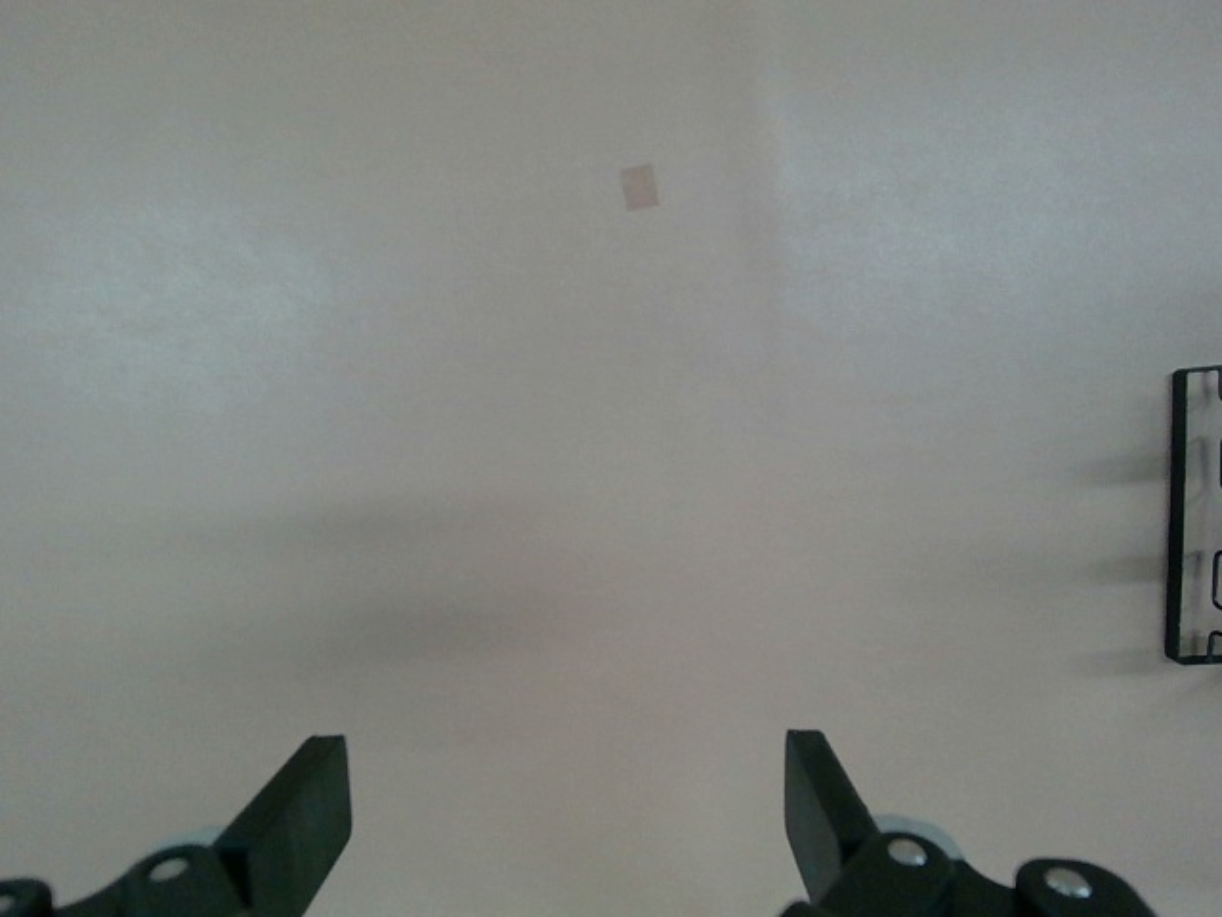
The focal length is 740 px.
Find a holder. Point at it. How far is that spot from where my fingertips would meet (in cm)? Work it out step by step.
Where the fingertips would meet: at (570, 746), depth ≈ 16.4 cm
Holder: at (1194, 518), depth ≈ 55.4 cm
Forward = object depth - fingertip depth = 55.4 - 16.4 = 39.0 cm
Right of the fingertips ≈ 44.6 cm
Down from the fingertips ≈ -2.3 cm
Total distance = sqrt(forward^2 + right^2 + down^2) = sqrt(39.0^2 + 44.6^2 + (-2.3)^2) = 59.3 cm
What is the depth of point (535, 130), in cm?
53.0
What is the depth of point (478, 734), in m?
0.599
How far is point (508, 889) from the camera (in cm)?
61.8
